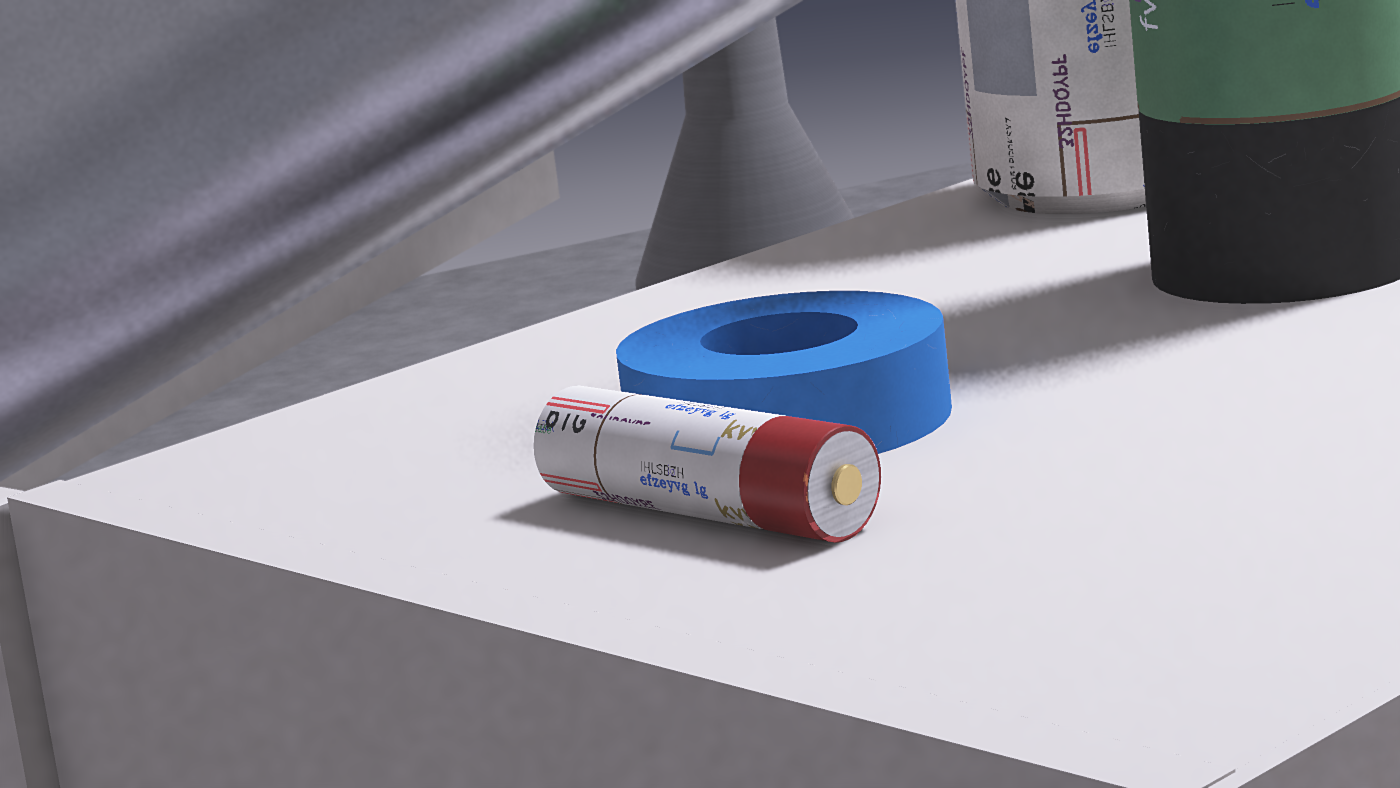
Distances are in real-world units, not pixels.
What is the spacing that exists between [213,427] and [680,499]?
4024 mm

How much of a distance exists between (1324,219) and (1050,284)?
71mm

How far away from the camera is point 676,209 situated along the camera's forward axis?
3.144 feet

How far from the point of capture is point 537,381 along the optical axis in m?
0.689

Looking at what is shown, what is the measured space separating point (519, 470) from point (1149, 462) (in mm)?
127

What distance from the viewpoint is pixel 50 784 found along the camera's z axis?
663mm

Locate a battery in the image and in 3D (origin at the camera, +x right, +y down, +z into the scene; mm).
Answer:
[710,462], at (2, 12, 562)

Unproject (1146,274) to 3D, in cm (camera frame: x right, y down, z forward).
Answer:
(10.3, -2.7, 71.8)

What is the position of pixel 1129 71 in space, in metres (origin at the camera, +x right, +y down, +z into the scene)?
(0.106, -0.079, 0.769)

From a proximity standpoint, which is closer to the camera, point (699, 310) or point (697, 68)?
point (699, 310)

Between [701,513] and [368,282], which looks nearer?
[701,513]

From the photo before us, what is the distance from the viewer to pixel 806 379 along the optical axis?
0.597 m

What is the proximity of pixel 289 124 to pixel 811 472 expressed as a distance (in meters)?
0.257

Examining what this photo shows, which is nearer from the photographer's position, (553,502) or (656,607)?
(656,607)

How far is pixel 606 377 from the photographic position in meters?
0.685

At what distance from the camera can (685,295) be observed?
751 mm

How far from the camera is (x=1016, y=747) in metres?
0.454

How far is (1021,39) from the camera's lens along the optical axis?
773mm
